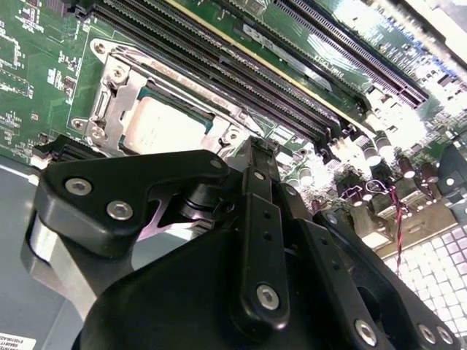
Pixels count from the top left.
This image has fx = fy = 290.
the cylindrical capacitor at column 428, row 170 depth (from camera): 174 mm
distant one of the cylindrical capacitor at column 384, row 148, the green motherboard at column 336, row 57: The cylindrical capacitor
